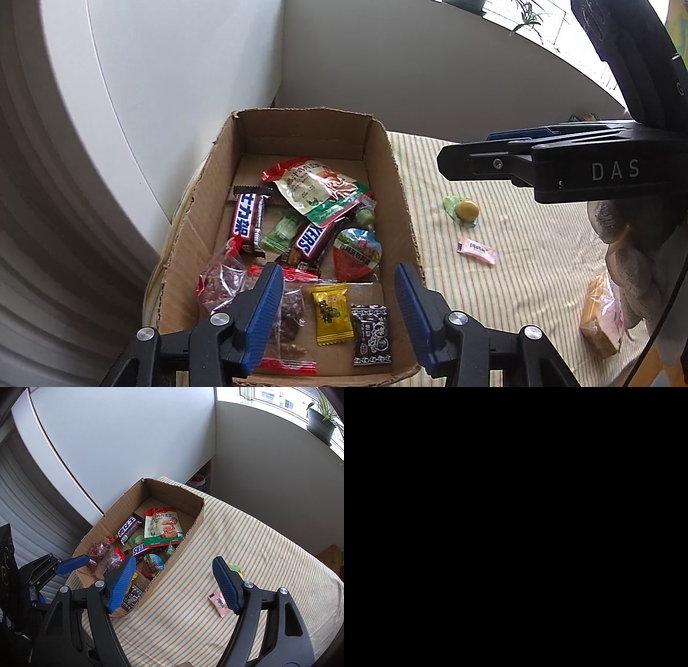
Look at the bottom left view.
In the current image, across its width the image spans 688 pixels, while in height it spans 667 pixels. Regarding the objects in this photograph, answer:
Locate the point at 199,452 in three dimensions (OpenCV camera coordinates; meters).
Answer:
(0.118, -0.308, 0.514)

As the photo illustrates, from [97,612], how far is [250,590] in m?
0.090

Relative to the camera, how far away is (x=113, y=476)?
0.901 ft

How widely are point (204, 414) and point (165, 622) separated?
0.669m

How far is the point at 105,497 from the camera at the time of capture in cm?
28.5

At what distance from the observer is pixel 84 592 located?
0.065m

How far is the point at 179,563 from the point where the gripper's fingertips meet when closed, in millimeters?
122

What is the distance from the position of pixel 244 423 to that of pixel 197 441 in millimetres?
248

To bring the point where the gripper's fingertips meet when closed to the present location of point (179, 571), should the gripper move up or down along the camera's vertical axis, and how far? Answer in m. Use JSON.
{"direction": "down", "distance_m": 0.053}

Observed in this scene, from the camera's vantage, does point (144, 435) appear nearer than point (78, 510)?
No

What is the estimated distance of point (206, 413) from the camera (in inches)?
15.82

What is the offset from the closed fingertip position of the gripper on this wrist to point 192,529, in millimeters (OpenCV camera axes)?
(30, -27, 80)

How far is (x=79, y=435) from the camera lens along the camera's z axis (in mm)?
159

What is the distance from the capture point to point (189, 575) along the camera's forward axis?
0.227m

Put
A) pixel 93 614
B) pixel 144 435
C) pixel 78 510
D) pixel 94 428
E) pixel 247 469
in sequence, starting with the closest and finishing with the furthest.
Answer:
pixel 93 614 < pixel 94 428 < pixel 78 510 < pixel 144 435 < pixel 247 469

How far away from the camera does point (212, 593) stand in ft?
0.664

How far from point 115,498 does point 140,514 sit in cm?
8.0

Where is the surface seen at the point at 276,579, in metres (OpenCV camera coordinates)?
(0.208, 0.114, 0.183)

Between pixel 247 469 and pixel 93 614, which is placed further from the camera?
pixel 247 469

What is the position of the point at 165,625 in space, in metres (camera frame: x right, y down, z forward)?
(-0.012, 0.181, 0.180)

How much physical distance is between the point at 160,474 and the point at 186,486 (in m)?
0.109

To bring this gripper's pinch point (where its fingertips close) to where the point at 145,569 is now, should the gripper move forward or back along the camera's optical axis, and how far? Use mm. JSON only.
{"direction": "forward", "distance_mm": 99}

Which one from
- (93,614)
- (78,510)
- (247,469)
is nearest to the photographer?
(93,614)

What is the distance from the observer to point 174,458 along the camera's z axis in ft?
1.356

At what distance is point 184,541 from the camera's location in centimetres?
20.7

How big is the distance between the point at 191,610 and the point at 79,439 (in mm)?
371
